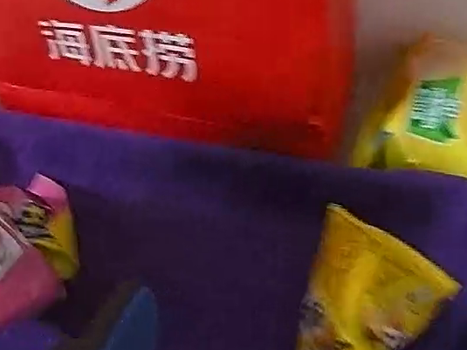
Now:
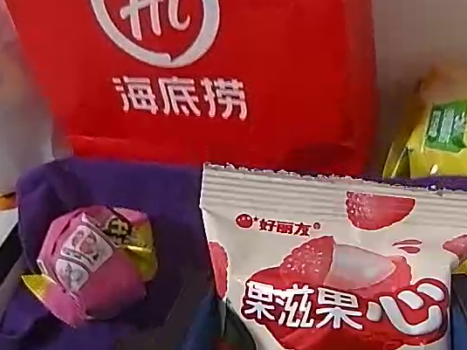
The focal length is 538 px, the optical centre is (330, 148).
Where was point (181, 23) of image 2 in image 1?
out of view
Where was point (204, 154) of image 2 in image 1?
[144, 118]
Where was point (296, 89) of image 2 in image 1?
[257, 55]
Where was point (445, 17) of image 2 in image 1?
out of view
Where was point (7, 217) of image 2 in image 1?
out of view
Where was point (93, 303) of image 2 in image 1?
out of view
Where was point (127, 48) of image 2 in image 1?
out of view
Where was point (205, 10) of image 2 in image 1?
out of view
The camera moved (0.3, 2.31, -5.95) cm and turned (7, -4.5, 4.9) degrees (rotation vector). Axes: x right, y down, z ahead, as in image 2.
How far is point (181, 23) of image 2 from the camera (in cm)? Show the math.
Same point in image 1: out of view, so can't triangulate
Depth by eye ~ 29.0 cm
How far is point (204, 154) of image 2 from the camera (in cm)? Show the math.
Same point in image 1: (144, 118)
Lens distortion: too large to triangulate
Depth by eye ~ 35.3 cm
